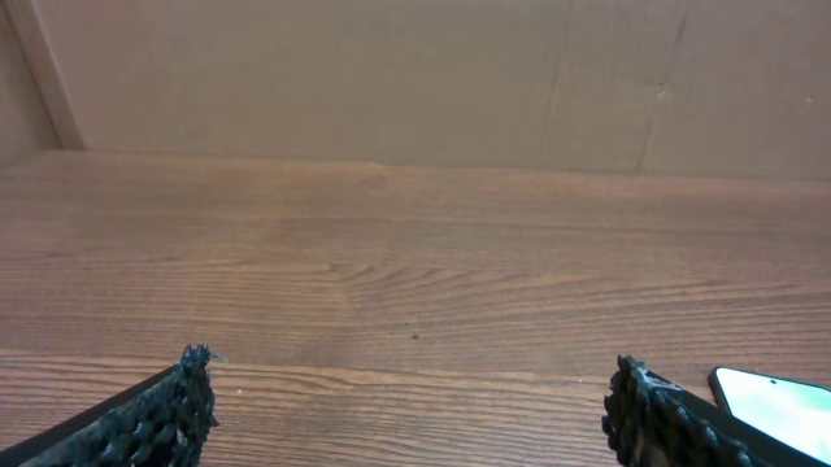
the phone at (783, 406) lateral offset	242 mm right.
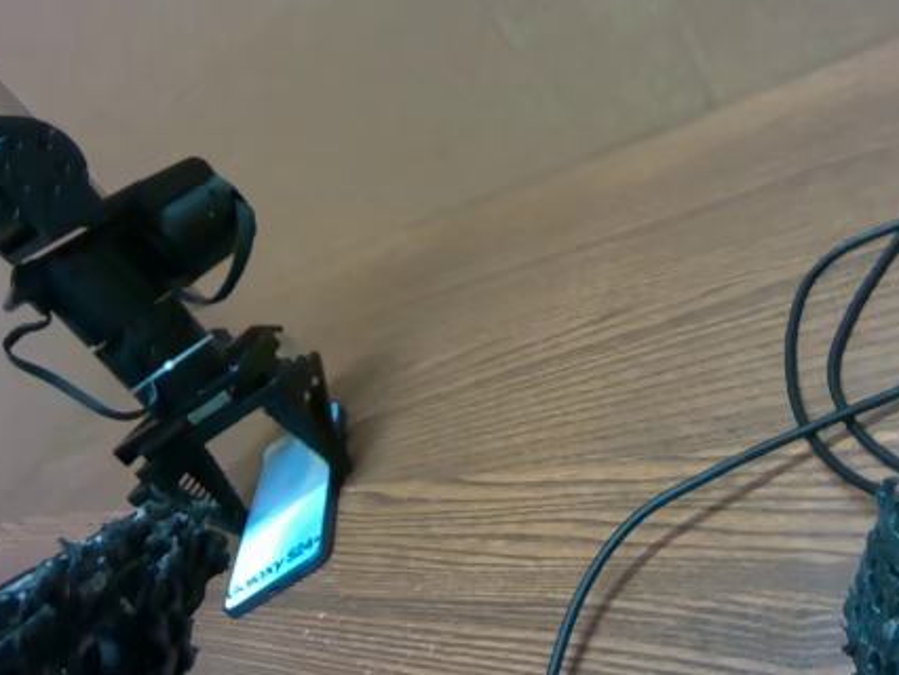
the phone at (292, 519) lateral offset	156 mm left.
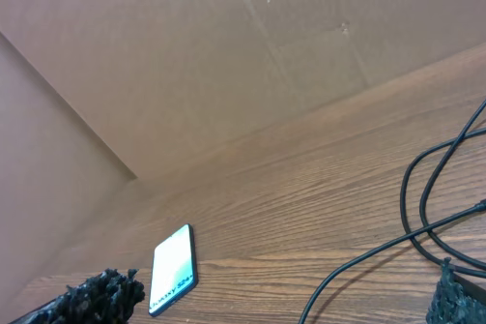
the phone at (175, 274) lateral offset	156 mm left.
